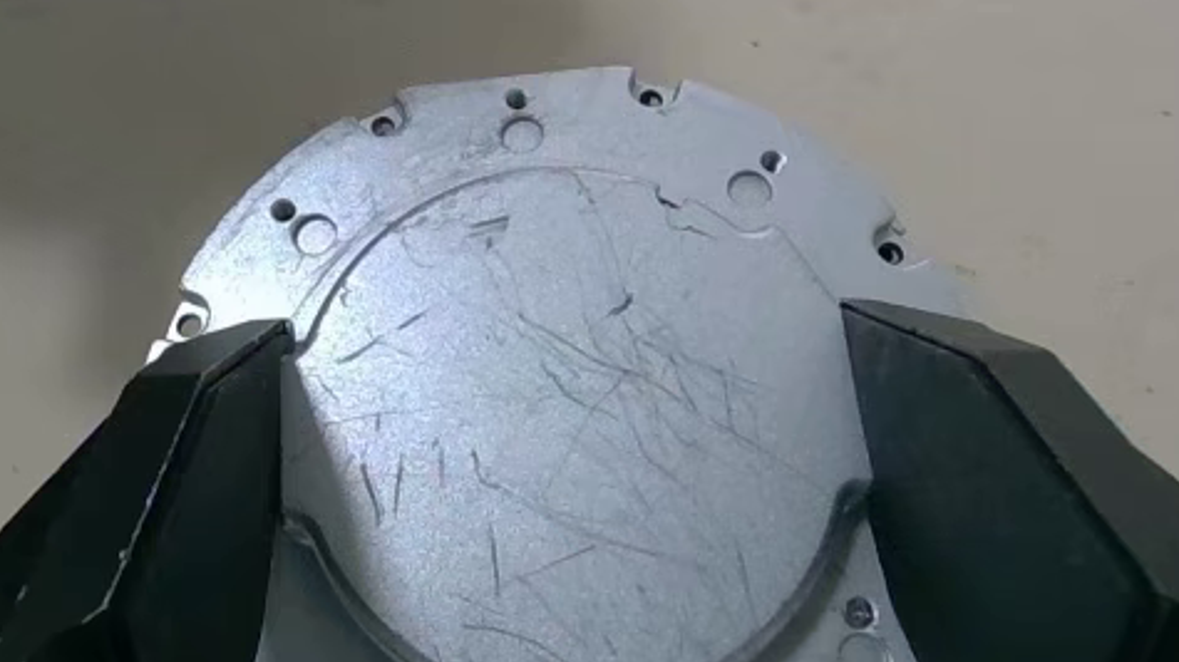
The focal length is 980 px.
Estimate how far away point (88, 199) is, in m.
0.138
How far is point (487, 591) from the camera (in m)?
0.090
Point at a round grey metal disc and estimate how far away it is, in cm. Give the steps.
Pixel: (572, 435)
Edges: (335, 124), (798, 586)
Size in pixels = √((798 − 335)² + (586 − 124)²) = 654 px
Real size ≈ 6.7 cm
Depth = focal length × real size / size in pixels = 980 × 6.7 / 654 = 10.0 cm
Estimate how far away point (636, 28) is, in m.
0.155
